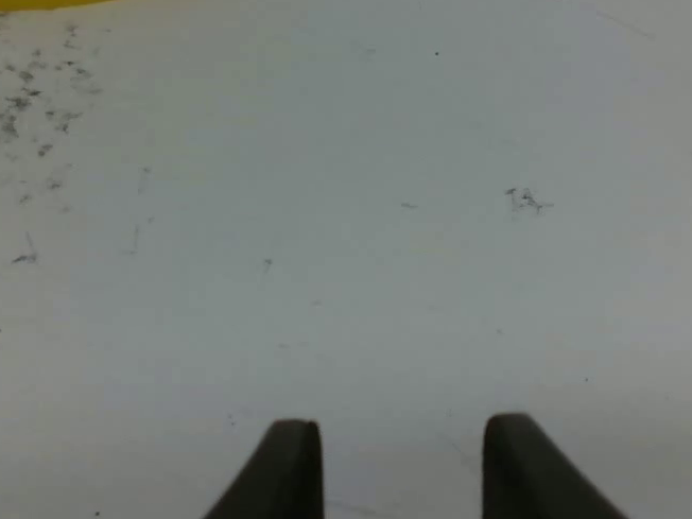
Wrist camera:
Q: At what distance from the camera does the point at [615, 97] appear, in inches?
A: 14.3
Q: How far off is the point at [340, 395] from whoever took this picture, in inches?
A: 10.3
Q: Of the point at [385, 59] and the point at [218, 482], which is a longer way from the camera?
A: point at [385, 59]
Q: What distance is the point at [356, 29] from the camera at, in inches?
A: 15.4
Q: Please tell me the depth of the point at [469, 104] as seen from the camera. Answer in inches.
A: 14.0
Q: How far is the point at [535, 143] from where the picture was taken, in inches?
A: 13.4
